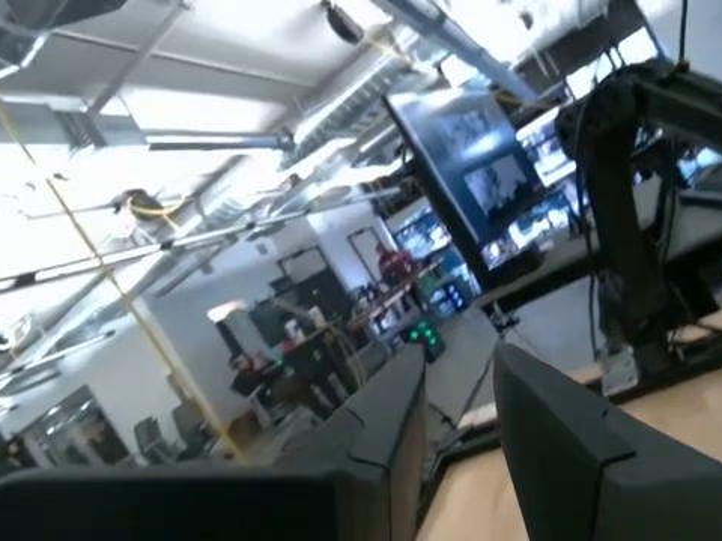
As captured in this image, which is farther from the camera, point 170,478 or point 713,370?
point 713,370

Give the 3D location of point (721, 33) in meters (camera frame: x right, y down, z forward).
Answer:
(3.021, -1.996, 3.796)

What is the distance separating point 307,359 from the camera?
4742 millimetres

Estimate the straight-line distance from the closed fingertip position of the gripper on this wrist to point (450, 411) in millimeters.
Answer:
3480

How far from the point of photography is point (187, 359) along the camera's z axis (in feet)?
16.471

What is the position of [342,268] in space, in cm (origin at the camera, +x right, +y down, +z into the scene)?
(-19.3, -2.3, 532.8)

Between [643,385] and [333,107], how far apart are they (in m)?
4.378

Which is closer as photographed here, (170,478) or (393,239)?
(170,478)

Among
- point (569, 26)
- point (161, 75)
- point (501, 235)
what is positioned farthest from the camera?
point (569, 26)

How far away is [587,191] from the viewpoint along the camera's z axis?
0.542 metres

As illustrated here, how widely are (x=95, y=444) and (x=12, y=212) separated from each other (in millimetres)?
2553

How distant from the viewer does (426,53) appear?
173.26 inches

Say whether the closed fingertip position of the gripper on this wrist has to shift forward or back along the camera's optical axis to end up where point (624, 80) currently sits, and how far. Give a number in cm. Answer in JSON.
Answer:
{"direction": "forward", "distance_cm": 31.2}

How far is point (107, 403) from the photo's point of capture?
510.4cm

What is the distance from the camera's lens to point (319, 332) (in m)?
4.811

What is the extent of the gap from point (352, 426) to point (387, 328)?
510.2 cm

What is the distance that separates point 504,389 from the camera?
0.094 m

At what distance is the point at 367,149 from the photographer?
5.496 meters

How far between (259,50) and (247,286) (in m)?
2.377

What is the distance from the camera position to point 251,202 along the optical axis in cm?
526.0

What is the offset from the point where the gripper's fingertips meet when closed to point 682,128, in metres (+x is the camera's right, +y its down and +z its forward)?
(0.249, -0.140, 0.276)

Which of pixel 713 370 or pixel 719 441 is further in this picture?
pixel 713 370

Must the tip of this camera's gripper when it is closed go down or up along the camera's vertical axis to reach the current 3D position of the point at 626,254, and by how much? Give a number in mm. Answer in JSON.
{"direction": "up", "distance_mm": 40}

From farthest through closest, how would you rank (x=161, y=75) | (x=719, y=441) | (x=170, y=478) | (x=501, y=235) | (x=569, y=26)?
(x=569, y=26)
(x=161, y=75)
(x=501, y=235)
(x=719, y=441)
(x=170, y=478)

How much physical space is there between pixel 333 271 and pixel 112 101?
8.515 ft

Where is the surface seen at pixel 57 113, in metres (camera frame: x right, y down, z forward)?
(-1.790, -0.933, 3.064)

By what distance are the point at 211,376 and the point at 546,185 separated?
426.4 centimetres
